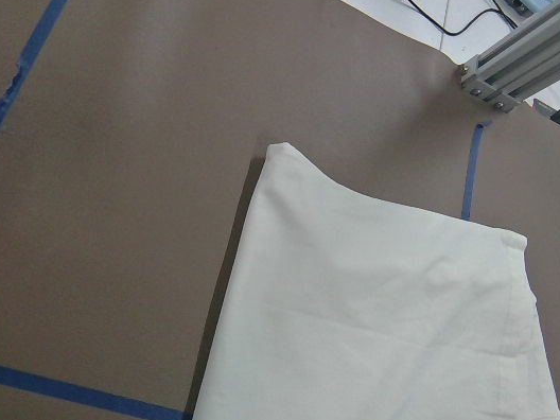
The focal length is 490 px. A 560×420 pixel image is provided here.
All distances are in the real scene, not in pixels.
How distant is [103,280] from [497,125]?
428mm

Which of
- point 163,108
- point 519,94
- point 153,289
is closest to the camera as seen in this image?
point 153,289

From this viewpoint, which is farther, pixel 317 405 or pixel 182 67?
pixel 182 67

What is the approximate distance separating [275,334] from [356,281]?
0.284 ft

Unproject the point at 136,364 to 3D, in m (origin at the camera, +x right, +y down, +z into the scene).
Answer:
(-0.096, 0.104, 0.332)

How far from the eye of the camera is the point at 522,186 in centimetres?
52.1

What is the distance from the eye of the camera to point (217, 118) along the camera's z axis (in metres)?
0.406

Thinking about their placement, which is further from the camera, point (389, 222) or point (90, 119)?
point (389, 222)

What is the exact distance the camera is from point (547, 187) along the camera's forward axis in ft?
1.758

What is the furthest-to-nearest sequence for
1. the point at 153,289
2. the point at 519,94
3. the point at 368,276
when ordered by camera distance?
the point at 519,94, the point at 368,276, the point at 153,289

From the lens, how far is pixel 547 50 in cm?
44.3

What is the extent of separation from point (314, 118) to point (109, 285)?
22.4 cm

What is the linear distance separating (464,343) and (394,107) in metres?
0.230

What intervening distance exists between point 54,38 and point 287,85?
0.188 metres

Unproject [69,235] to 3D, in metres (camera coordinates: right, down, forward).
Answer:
(-0.143, 0.018, 0.339)

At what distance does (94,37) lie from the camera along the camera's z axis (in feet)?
1.259

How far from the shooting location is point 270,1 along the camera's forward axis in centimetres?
45.8

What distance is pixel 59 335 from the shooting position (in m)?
0.320

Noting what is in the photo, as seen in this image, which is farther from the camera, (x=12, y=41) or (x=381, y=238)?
(x=381, y=238)

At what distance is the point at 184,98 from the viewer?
399 millimetres

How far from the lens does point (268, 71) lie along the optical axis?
17.19 inches

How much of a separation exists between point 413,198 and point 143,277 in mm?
254

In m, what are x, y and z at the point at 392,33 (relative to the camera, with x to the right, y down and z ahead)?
(0.116, -0.181, 0.506)
